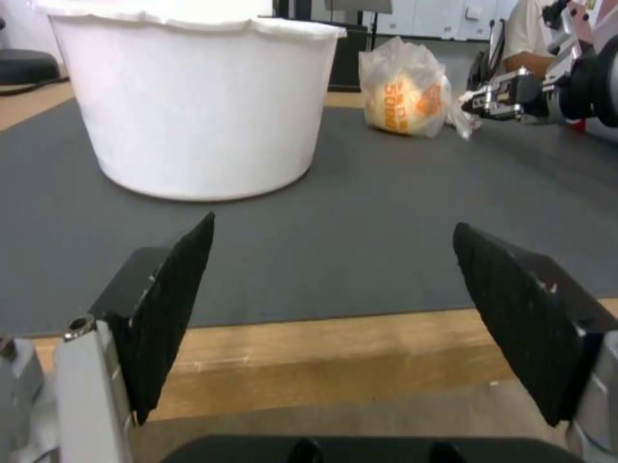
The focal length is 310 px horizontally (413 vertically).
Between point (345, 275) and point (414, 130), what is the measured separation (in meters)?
0.26

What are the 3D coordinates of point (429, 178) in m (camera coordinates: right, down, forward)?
(0.111, -0.037, 0.288)

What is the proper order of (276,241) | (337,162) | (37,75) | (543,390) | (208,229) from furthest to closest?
1. (37,75)
2. (337,162)
3. (276,241)
4. (208,229)
5. (543,390)

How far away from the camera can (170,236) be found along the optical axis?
183 millimetres

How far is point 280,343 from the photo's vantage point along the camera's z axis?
0.456 feet

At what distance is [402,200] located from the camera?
0.25 meters

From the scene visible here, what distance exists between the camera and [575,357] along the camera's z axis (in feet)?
0.24

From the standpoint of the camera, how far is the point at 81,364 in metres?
0.07

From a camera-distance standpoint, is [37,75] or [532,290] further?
[37,75]

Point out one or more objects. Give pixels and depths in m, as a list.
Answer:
- bowl (193, 108): 0.181 m

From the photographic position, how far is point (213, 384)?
13.2 cm

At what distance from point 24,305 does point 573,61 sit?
472 mm

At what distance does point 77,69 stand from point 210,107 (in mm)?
83

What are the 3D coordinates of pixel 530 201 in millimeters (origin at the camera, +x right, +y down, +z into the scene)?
(188, -19, 262)

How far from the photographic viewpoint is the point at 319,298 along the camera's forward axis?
0.16 meters

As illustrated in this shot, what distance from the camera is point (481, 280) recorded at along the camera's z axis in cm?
10.8

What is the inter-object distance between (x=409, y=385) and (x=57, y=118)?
0.40 metres

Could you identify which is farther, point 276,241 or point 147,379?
point 276,241
